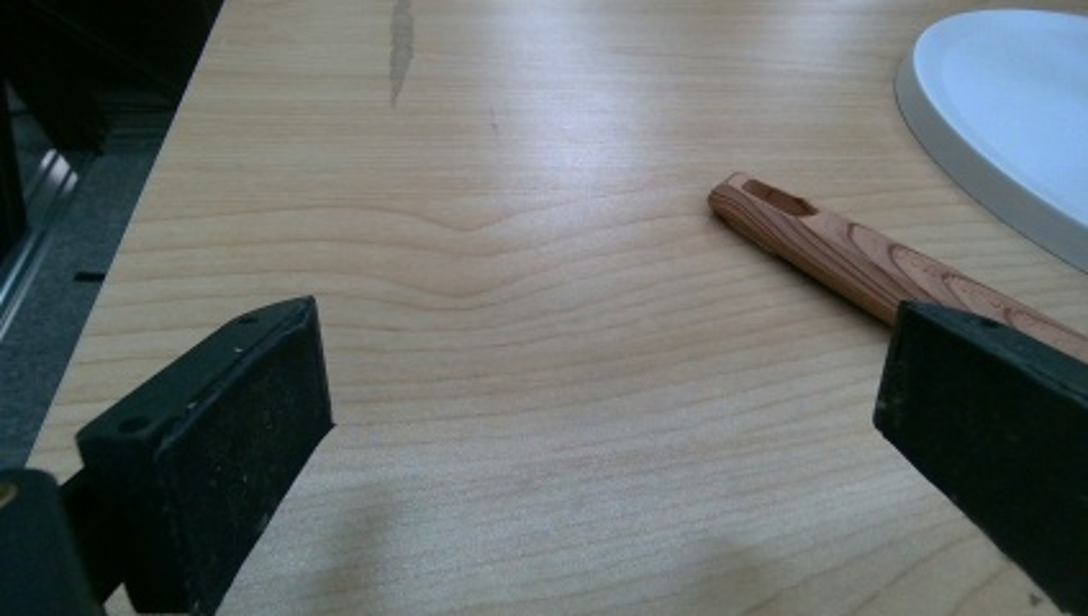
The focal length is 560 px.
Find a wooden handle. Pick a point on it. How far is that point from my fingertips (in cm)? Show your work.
Where the fingertips would meet: at (594, 340), depth ≈ 11.2 cm
Wooden handle: at (848, 252), depth ≈ 14.6 cm
Forward = object depth - fingertip depth = 14.6 - 11.2 = 3.4 cm
Right of the fingertips ≈ 7.0 cm
Down from the fingertips ≈ -2.1 cm
Straight-line distance = sqrt(forward^2 + right^2 + down^2) = sqrt(3.4^2 + 7.0^2 + (-2.1)^2) = 8.1 cm
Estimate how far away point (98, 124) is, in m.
1.058
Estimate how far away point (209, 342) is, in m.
0.071
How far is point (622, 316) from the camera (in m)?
0.143
